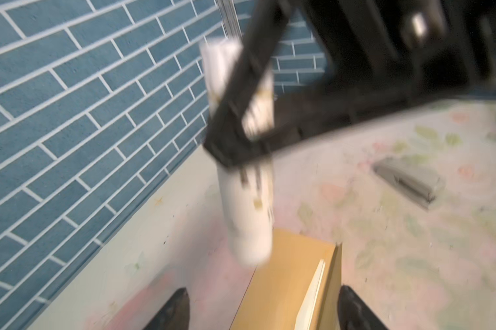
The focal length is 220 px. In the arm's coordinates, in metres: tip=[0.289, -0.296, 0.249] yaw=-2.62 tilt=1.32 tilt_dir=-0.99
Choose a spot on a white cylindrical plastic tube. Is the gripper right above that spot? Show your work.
White cylindrical plastic tube: at (247, 213)
Spot straight below the gripper: below the picture
Error right in the picture ~ 0.001 m
Error up in the picture ~ 0.022 m
Picture right, in the arm's axes = (cos(yaw), sin(yaw)) = (cos(-2.62), sin(-2.62)) = (-0.867, -0.498)
Picture up, in the arm's axes = (-sin(yaw), cos(yaw)) = (0.498, -0.867)
Move = error right * picture right + error up * picture up = 0.001 * (-0.867, -0.498) + 0.022 * (0.498, -0.867) = (0.010, -0.020) m
Goal = tip + move = (0.289, -0.296) + (0.010, -0.020) = (0.299, -0.316) m
Distance to move = sqrt(0.010**2 + (-0.020)**2) = 0.022 m
Lined up (within 0.02 m)? 0.022 >= 0.02, so no
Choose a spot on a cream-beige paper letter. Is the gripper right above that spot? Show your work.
Cream-beige paper letter: at (309, 297)
Spot straight below the gripper: below the picture
Error right in the picture ~ 0.014 m
Error up in the picture ~ 0.083 m
Picture right, in the arm's axes = (cos(yaw), sin(yaw)) = (cos(-2.62), sin(-2.62)) = (-0.867, -0.498)
Picture up, in the arm's axes = (-sin(yaw), cos(yaw)) = (0.498, -0.867)
Move = error right * picture right + error up * picture up = 0.014 * (-0.867, -0.498) + 0.083 * (0.498, -0.867) = (0.029, -0.079) m
Goal = tip + move = (0.289, -0.296) + (0.029, -0.079) = (0.318, -0.375) m
Distance to move = sqrt(0.029**2 + (-0.079)**2) = 0.084 m
Lined up (within 0.02 m)? 0.084 >= 0.02, so no
